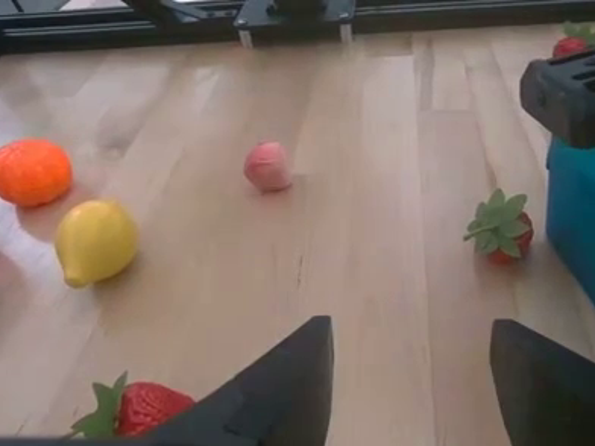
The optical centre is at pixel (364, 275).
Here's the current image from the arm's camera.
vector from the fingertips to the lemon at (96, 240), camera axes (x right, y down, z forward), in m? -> (-0.162, -0.035, 0.171)
